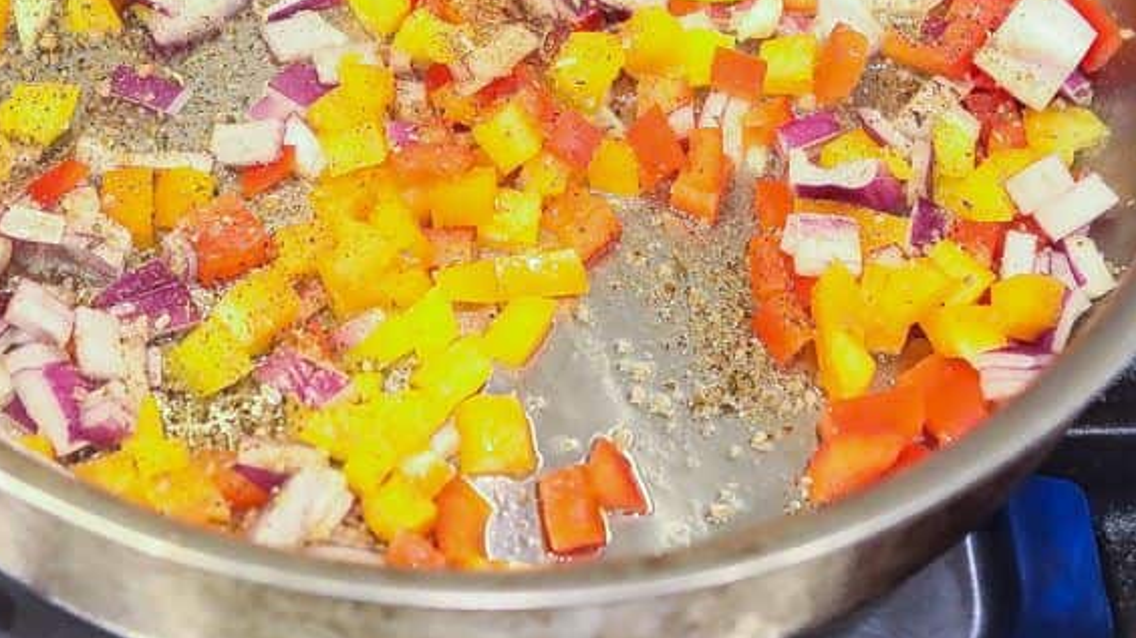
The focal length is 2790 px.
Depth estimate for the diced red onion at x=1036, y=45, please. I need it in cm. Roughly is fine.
Approximately 58 cm.
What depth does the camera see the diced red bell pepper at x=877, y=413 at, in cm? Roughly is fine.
Depth: 53 cm.
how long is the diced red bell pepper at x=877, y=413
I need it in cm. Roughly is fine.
2 cm.
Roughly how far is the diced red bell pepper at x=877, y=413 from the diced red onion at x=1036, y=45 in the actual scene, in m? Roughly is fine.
I'd say 0.10 m.
